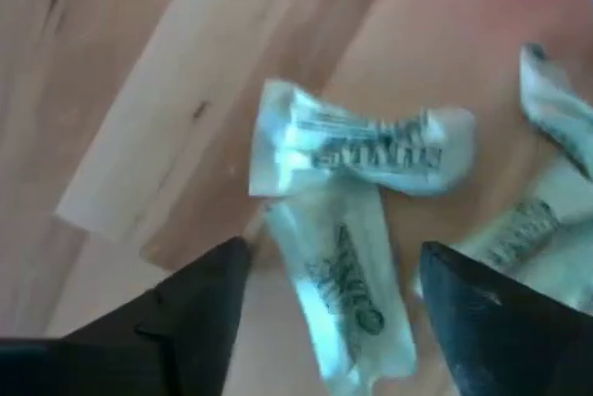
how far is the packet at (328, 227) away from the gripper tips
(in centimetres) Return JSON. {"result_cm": 1.1}
